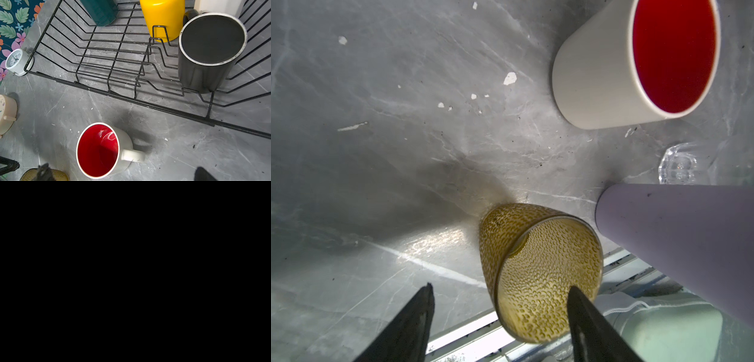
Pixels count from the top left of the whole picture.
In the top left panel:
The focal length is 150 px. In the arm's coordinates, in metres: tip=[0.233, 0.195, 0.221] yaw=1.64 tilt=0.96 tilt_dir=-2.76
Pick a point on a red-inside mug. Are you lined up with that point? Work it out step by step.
Red-inside mug: at (97, 150)
Spot straight below the gripper: (166, 166)
Offset right in the image ≈ -0.135 m
Offset up in the image ≈ 0.028 m
Image right, in the arm's axes = (cos(yaw), sin(yaw)) = (cos(1.64), sin(1.64)) = (-0.069, 0.998)
Image up, in the arm's axes = (-sin(yaw), cos(yaw)) = (-0.998, -0.069)
Move = offset right · image right + offset up · image up = -0.135 · (-0.069, 0.998) + 0.028 · (-0.998, -0.069) = (-0.019, -0.137) m
New position = tip + move = (0.233, 0.195) + (-0.019, -0.137) = (0.214, 0.058) m
Distance to move = √((-0.019)² + (-0.137)²) = 0.138 m
Lined up (within 0.02 m)? 0.138 ≥ 0.02, so no
